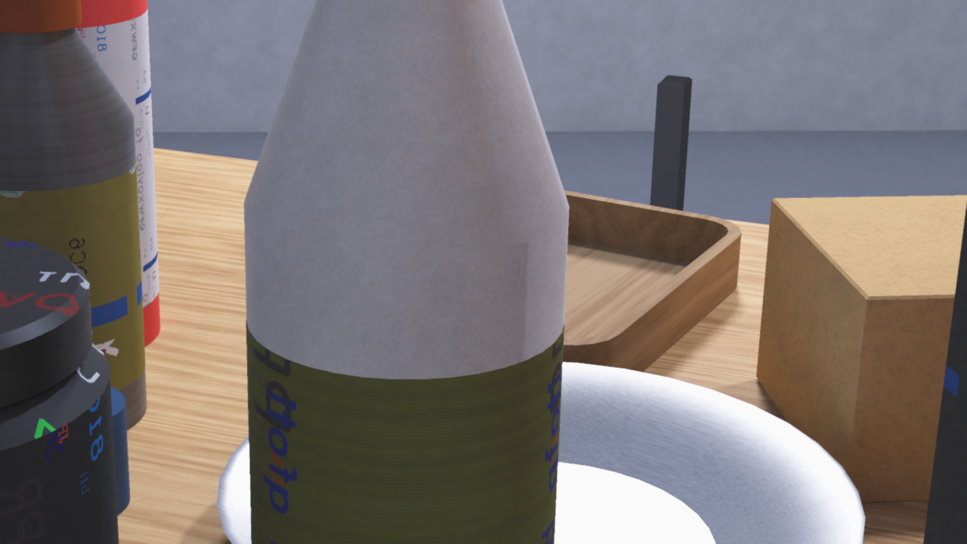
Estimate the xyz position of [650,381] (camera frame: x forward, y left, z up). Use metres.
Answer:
(0.537, -0.052, -0.034)

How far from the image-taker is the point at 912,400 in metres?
0.497

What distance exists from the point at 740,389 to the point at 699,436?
0.238ft

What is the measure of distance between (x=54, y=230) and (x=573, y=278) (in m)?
0.235

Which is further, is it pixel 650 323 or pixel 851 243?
pixel 650 323

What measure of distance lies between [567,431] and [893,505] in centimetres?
9.9

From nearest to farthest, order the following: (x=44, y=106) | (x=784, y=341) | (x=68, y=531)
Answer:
1. (x=68, y=531)
2. (x=44, y=106)
3. (x=784, y=341)

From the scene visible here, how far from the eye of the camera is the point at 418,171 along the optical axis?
0.952ft

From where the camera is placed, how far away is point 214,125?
12.653 feet

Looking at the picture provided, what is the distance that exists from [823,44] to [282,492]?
3.755 meters

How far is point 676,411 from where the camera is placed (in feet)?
1.727

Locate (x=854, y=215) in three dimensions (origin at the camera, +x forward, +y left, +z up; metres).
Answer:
(0.555, -0.120, 0.018)

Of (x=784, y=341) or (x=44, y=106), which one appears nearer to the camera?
(x=44, y=106)

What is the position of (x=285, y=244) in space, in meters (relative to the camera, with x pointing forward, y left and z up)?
(0.298, 0.034, 0.005)

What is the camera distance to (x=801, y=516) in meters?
0.467

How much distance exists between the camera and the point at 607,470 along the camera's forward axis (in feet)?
1.689

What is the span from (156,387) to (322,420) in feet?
0.923

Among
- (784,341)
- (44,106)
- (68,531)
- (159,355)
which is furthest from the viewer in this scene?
(159,355)

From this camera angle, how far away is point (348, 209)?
291mm

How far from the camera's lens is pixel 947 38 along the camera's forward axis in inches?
156.02

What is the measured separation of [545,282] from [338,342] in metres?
0.039

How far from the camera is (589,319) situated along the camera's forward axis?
0.634 metres

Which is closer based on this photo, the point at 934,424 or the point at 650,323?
the point at 934,424
